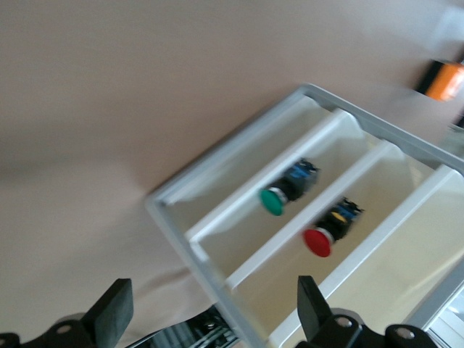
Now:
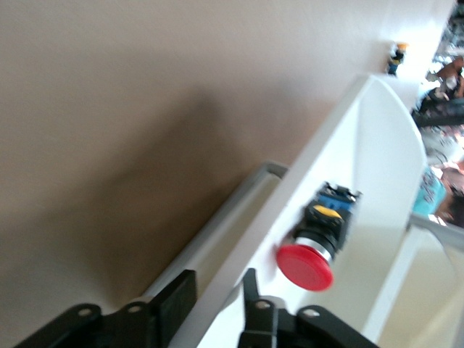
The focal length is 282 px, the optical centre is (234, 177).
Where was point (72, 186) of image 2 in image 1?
[105, 52]
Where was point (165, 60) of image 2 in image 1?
out of view
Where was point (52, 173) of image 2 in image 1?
[87, 32]
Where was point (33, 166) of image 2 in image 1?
[70, 19]
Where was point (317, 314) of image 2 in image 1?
on the gripper
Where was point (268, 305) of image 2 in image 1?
on the gripper
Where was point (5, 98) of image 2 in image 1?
out of view
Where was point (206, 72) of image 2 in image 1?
out of view
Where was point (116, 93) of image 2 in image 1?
out of view
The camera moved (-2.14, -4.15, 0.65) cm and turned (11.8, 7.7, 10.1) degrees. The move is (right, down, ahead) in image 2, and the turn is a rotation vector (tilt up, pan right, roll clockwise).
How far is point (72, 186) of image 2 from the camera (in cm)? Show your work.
In image 1: (105, 52)
Lens distortion: small
With the camera's turn undone = (105, 52) rotated by (-11.8, -7.7, -10.1) degrees = (50, 137)
Disparity in y = 137 − 186 = -49 px
Pixels from centre = 137 − 177 = -40 px
Depth = (focal length × move down − pixels from centre × move ahead) / disparity = (282 × (-4.15) − (-40) × 0.65) / (-49) = (-1170.3 − (-26)) / (-49) = -1144.3 / (-49) = 23.4 cm
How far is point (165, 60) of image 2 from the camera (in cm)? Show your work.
In image 1: out of view, so can't triangulate
Estimated depth ≈ 24.9 cm
